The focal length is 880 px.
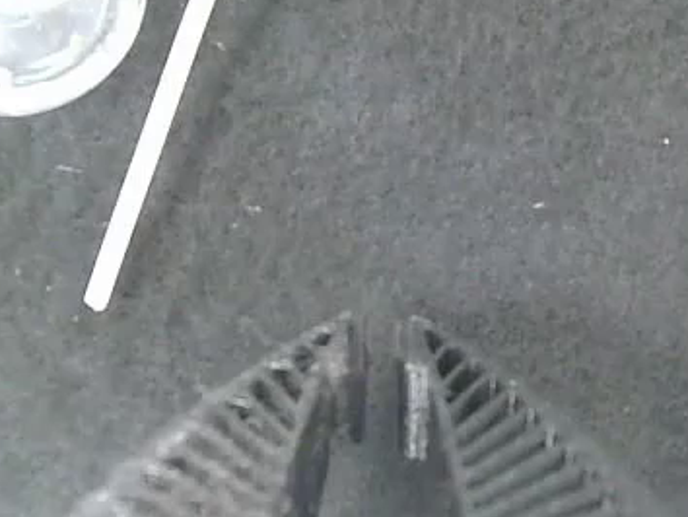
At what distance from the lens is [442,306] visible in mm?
152

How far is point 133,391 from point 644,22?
0.358 feet

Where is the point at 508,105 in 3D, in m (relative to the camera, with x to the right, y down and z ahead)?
(0.029, -0.027, 0.152)

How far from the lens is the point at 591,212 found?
5.94 inches

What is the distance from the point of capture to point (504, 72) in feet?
0.499

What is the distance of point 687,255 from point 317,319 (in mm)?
66

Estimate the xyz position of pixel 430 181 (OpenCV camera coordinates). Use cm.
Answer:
(1.5, -1.3, 15.2)

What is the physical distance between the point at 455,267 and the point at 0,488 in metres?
0.080

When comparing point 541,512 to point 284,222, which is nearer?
point 541,512

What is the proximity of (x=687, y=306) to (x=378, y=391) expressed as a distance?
56mm

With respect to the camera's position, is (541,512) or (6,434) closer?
(541,512)

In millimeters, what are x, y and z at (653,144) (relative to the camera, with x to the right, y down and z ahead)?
(55, -20, 151)

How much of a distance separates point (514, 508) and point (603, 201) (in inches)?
2.80

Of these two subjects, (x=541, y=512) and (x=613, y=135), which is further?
(x=613, y=135)

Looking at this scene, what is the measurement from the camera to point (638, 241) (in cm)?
15.0

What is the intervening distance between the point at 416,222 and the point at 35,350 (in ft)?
0.219

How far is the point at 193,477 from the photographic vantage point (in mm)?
102

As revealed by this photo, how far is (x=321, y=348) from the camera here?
12.7 centimetres

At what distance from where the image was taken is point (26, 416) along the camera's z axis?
0.479 feet

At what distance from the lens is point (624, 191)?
0.495ft

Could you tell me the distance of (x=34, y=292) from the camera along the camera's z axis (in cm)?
15.5
